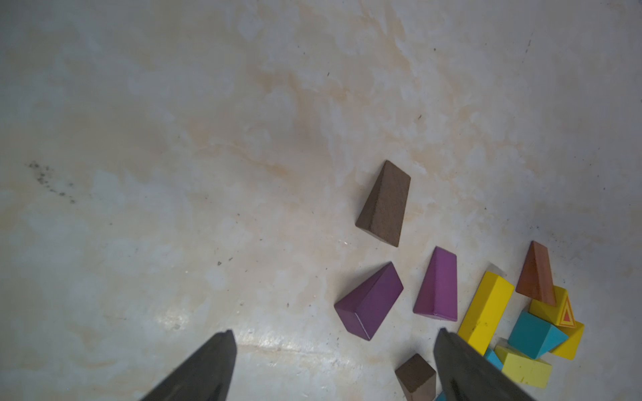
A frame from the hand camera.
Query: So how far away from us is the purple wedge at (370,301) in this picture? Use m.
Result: 0.18 meters
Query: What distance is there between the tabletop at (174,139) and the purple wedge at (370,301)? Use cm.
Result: 18 centimeters
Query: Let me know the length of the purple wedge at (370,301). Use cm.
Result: 6 centimeters
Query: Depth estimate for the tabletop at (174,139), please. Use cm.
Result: 14 centimeters
